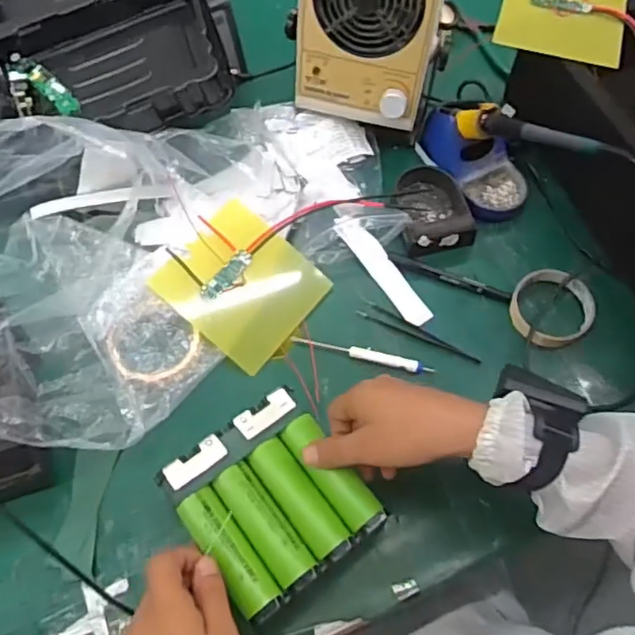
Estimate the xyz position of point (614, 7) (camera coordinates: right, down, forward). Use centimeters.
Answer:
(32.2, -33.6, 66.1)

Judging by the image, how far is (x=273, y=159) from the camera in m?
0.69

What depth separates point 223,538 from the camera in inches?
18.43

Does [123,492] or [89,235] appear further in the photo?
[89,235]

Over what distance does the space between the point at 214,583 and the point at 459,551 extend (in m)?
0.21

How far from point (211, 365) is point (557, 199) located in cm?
42.1

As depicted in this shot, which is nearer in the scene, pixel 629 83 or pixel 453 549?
pixel 453 549

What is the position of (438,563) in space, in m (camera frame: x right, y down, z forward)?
(0.103, 0.211, 0.523)

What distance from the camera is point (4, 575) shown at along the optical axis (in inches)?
20.29

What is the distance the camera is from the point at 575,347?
612mm

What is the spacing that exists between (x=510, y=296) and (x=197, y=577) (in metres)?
0.41

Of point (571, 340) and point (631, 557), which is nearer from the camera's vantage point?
point (631, 557)

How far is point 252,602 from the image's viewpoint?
1.477ft

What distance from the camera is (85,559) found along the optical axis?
518 mm

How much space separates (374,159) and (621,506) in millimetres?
453

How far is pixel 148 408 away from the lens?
1.811 feet

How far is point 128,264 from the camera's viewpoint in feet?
2.06

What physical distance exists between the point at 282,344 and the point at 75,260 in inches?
9.06

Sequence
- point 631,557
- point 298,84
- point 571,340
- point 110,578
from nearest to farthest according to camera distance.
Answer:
point 631,557
point 110,578
point 571,340
point 298,84

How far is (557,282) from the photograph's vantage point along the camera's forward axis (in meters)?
0.64

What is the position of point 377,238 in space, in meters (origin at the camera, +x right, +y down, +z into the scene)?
(0.064, -0.085, 0.656)

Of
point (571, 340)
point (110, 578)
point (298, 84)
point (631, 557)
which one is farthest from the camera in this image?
point (298, 84)

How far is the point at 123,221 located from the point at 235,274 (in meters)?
0.12
